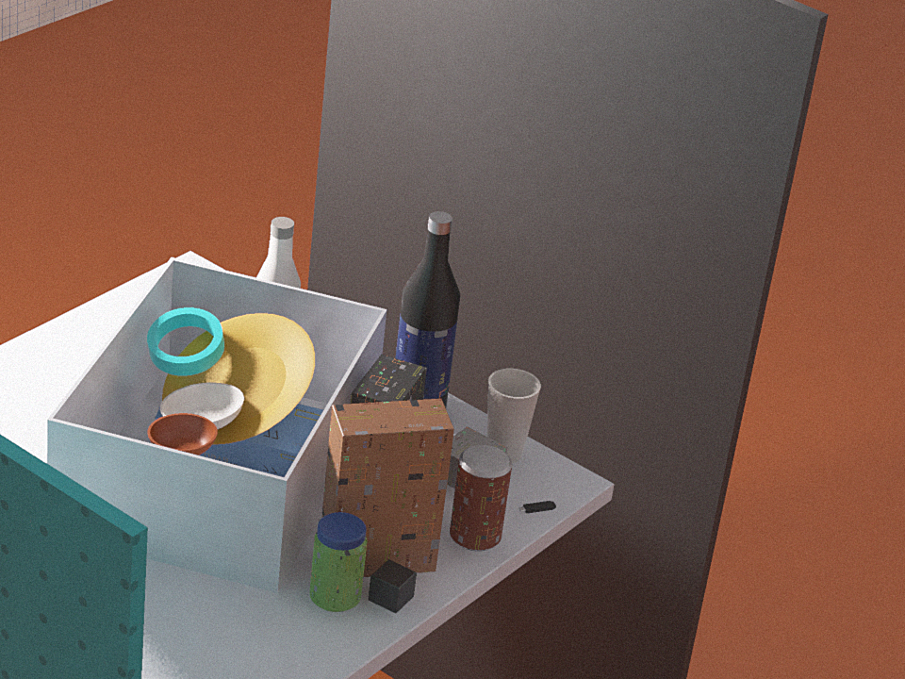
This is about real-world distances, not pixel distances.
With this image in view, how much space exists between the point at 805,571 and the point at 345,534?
71.35 inches

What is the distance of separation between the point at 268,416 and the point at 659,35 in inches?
29.12

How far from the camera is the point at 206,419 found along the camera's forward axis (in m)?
2.82

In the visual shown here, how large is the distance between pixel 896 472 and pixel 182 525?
7.286ft

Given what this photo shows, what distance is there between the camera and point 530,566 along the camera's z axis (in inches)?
142.95

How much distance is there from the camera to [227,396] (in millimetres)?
2914

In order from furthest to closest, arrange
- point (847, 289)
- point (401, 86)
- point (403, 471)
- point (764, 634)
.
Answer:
1. point (847, 289)
2. point (764, 634)
3. point (401, 86)
4. point (403, 471)

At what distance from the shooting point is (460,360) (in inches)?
139.90

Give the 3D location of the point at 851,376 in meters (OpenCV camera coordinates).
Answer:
(0.847, 0.079, 4.897)

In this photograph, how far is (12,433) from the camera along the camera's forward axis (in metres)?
2.98

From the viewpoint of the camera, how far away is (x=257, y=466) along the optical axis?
2.95m

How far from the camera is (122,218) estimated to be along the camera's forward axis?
5.12 metres

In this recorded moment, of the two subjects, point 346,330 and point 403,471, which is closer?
point 403,471

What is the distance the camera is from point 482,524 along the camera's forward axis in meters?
2.85

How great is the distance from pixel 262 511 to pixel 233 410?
0.22 metres

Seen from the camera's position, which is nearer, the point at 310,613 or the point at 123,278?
the point at 310,613

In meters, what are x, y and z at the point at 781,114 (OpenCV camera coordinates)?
(0.427, -0.292, 2.998)
